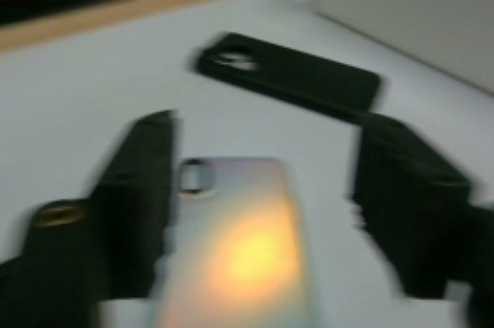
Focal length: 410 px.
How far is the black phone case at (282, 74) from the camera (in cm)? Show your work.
True size ≈ 15.6 cm
Edges: (202, 51), (372, 100)
Size in pixels = sqrt((372 - 202)^2 + (100 - 51)^2) = 177 px
Distance = focal length * true size / size in pixels = 410 * 15.6 / 177 = 36.1 cm
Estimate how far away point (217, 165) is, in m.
0.279
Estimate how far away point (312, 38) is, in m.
0.442
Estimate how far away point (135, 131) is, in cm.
9.1
